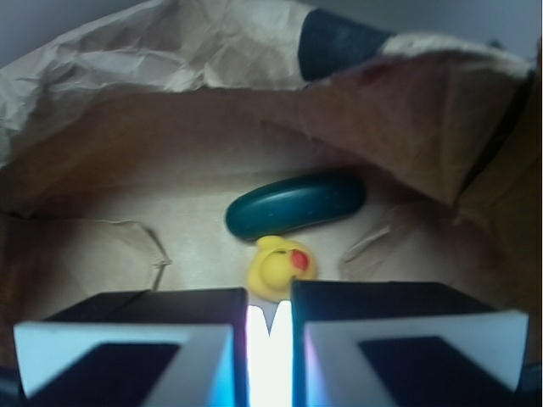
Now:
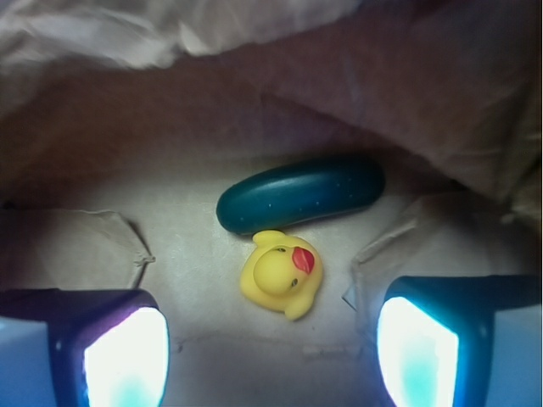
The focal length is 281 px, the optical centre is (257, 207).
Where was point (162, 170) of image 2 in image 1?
[175, 183]
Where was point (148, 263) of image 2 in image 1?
[165, 265]
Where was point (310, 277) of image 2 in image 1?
[306, 274]
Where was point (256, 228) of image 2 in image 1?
[259, 234]
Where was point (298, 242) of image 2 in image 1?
[295, 245]
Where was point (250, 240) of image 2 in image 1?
[254, 244]
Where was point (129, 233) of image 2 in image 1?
[148, 240]
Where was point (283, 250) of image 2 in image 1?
[284, 252]
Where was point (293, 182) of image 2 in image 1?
[290, 195]
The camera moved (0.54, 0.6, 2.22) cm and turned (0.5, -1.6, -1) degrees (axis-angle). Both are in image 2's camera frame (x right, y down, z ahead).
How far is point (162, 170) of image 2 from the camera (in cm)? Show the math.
In image 1: (175, 183)
Lens distortion: small
Corrected for the turn = (175, 183) rotated by (-0.5, 1.6, 1) degrees = (184, 184)
Shift in x = 184 - 162 = 22 px
Pixels from centre = 184 - 257 = -73 px
Depth = (focal length · move right - pixels from centre · move ahead) / shift = (281 · 0.54 - (-73) · 2.22) / 22 = (151.74 - (-162.06)) / 22 = 313.8 / 22 = 14.3 cm
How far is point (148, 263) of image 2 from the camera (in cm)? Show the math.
In image 1: (165, 265)
Lens distortion: small
Corrected for the turn = (165, 265) rotated by (-0.5, 1.6, 1) degrees = (172, 266)
Shift in x = 172 - 148 = 24 px
Pixels from centre = 172 - 257 = -85 px
Depth = (focal length · move right - pixels from centre · move ahead) / shift = (281 · 0.54 - (-85) · 2.22) / 24 = (151.74 - (-188.7)) / 24 = 340.44 / 24 = 14.2 cm
